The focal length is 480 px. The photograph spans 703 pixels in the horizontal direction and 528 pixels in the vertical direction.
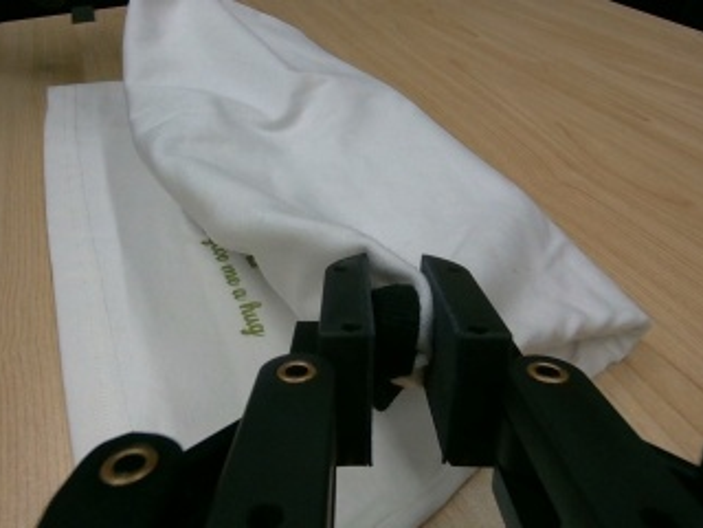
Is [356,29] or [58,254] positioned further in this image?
[356,29]

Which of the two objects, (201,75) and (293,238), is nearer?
(293,238)

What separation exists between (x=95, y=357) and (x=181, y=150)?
0.085 m

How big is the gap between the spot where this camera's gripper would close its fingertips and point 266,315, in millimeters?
92

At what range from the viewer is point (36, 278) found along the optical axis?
0.210 meters

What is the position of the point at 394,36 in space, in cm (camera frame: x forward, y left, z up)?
(43.0, -3.9, 20.6)

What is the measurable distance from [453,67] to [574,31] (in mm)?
152

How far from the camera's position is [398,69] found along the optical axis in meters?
0.377

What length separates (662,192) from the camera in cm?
25.9

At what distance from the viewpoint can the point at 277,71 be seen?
235mm

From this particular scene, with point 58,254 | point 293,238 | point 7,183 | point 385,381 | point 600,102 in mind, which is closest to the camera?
point 385,381

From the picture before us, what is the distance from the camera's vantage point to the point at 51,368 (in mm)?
177

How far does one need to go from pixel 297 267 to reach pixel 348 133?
0.088m

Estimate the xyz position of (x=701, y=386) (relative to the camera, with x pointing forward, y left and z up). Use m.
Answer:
(0.173, -0.127, -0.044)

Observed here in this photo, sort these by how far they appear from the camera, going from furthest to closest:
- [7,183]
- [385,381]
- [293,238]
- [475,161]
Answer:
1. [7,183]
2. [475,161]
3. [293,238]
4. [385,381]

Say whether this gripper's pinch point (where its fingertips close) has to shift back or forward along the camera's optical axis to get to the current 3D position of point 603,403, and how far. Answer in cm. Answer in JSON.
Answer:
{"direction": "back", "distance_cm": 4.9}

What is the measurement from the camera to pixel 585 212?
24.6 cm

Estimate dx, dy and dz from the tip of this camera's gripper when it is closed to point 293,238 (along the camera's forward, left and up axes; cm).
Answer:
(1.4, 2.4, 1.3)

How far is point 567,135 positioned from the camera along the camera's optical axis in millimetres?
303

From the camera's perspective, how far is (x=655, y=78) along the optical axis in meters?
0.368

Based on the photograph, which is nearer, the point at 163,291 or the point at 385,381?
the point at 385,381

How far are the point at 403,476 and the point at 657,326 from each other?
0.405 ft

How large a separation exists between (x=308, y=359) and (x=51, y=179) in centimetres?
25.8

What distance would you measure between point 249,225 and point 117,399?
0.278 feet

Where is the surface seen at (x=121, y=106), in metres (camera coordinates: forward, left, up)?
(0.326, 0.158, 0.108)

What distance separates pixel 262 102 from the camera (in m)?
0.224

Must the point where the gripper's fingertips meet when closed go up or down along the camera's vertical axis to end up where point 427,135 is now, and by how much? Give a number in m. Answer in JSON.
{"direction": "up", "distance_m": 0.060}
